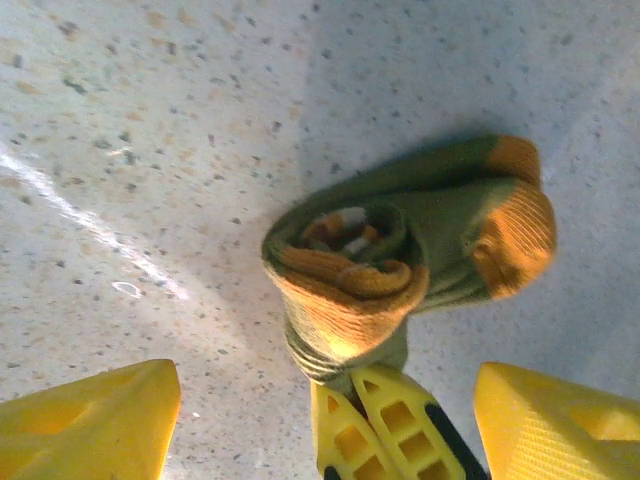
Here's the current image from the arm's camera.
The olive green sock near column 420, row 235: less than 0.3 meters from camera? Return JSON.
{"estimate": true}
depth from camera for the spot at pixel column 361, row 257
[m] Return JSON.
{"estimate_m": 0.134}
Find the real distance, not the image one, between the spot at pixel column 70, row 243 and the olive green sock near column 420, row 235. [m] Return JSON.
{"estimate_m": 0.118}
